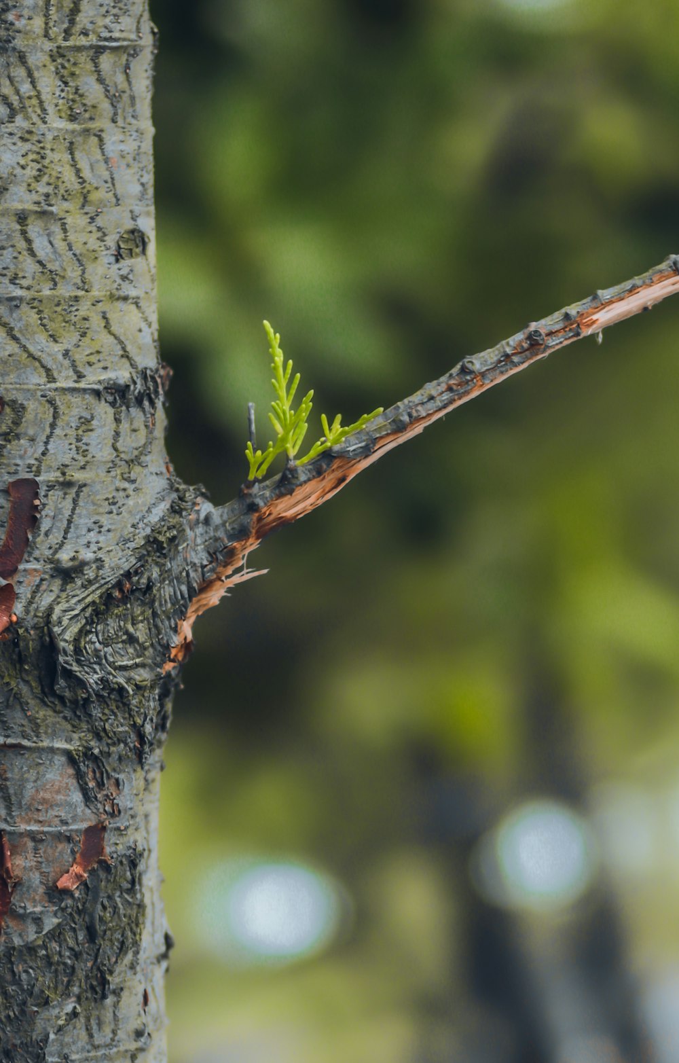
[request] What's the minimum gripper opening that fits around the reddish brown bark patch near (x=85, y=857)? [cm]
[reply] 0.9
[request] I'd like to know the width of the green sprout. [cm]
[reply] 3.9
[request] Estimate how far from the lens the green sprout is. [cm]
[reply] 43.5
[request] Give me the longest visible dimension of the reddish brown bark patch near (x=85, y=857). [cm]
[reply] 2.1
